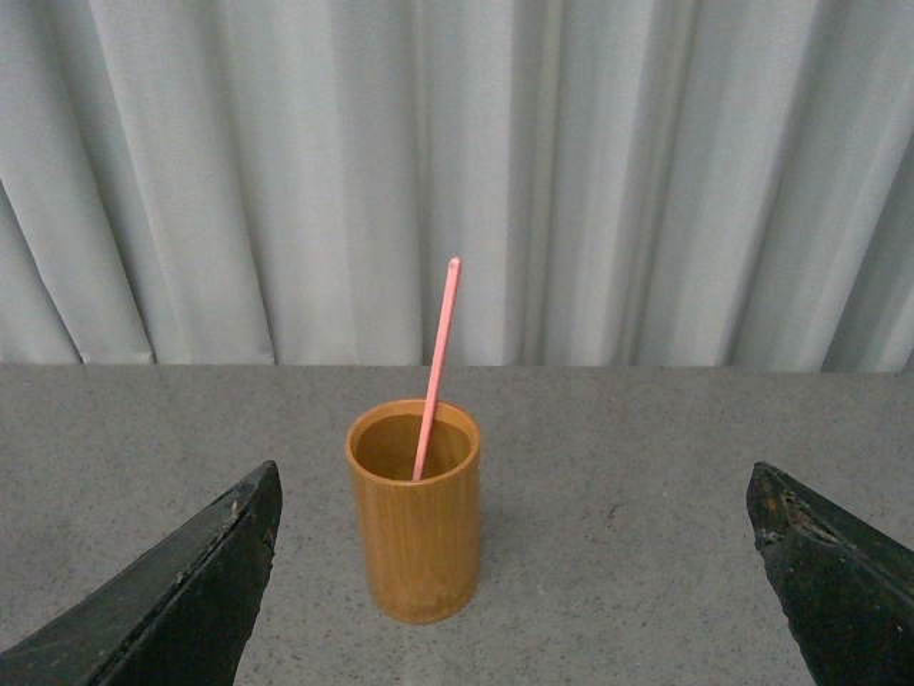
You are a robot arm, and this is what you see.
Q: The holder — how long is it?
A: 147 mm
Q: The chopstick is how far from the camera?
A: 369 mm
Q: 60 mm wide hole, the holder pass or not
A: no
